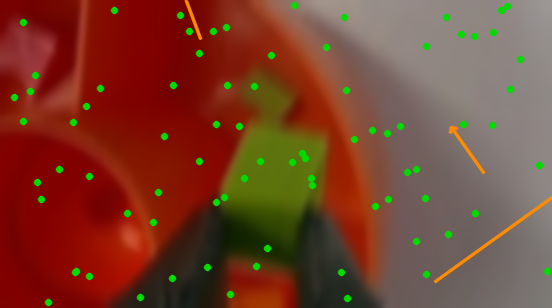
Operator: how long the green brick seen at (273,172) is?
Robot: I'd guess 0.02 m.
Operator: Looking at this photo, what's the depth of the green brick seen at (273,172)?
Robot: The depth is 0.15 m.
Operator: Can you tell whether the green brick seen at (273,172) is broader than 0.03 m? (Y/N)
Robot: N
